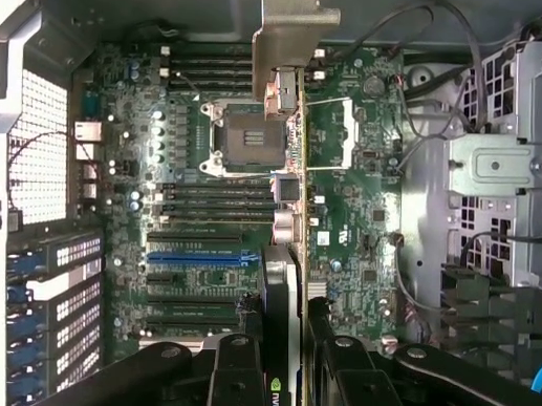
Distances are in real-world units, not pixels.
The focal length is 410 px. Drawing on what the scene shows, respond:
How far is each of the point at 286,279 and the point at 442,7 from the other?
0.267 meters

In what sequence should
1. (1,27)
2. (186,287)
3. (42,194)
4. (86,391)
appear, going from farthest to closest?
(186,287), (42,194), (1,27), (86,391)

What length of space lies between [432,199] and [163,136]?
0.896 feet

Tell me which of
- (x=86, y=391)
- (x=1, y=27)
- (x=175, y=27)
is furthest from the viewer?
(x=175, y=27)

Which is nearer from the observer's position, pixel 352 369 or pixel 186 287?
pixel 352 369

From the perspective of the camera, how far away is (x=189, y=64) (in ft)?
1.269

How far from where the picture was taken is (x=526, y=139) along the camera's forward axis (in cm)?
32.5

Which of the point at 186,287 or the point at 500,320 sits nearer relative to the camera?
the point at 500,320

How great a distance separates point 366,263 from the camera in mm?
403

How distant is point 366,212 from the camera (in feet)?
1.316

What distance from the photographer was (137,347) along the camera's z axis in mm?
399

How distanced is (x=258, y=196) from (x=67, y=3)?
221 mm

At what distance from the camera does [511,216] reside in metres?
0.332

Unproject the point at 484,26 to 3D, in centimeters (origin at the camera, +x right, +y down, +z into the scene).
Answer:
(18.2, -15.0, 34.8)

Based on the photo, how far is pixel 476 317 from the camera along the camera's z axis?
332 millimetres

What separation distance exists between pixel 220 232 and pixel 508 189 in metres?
0.248

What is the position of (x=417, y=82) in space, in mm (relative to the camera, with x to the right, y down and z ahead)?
(147, -121, 412)

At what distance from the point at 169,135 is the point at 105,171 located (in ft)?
0.227

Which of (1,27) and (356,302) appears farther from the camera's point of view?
(356,302)

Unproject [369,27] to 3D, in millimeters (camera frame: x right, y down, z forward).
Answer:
(84, -150, 349)

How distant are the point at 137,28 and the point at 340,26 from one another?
0.179 metres

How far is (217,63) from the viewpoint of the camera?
389 millimetres

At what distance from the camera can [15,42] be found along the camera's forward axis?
0.255 metres
